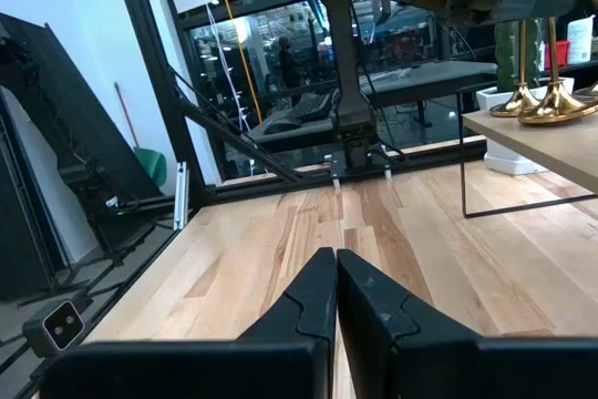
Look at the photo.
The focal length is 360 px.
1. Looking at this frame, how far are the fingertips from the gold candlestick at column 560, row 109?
Close to 35.5 centimetres.
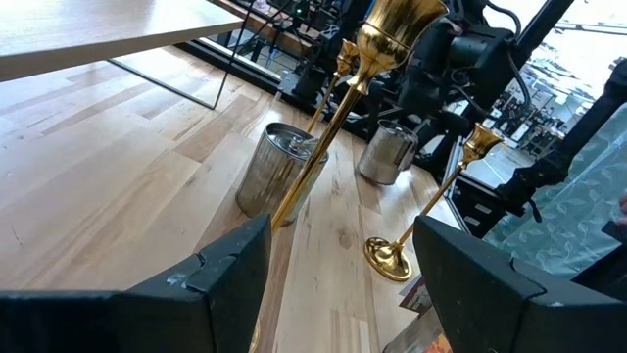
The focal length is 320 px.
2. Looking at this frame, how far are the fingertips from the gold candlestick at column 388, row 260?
Close to 30.5 centimetres.
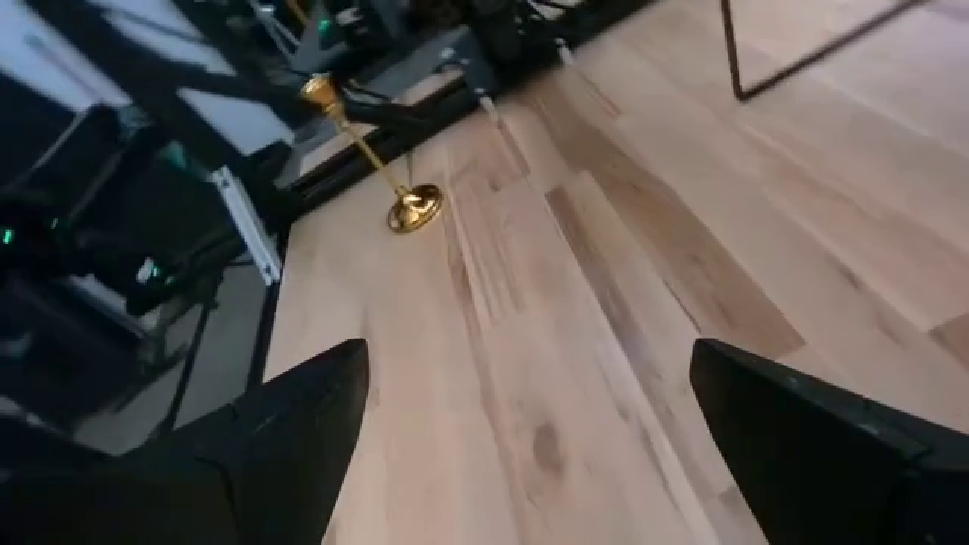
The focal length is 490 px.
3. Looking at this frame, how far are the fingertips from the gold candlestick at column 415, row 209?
Close to 42.3 centimetres.
